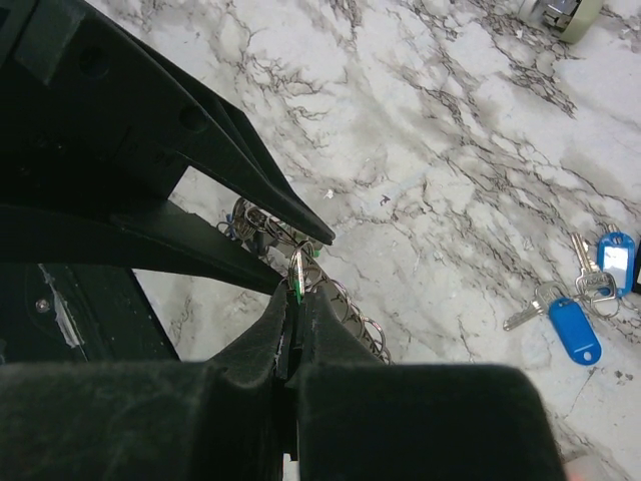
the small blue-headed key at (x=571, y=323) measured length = 4.9 centimetres.
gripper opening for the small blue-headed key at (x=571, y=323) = 2.2 centimetres.
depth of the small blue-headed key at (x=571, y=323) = 27.8 centimetres.
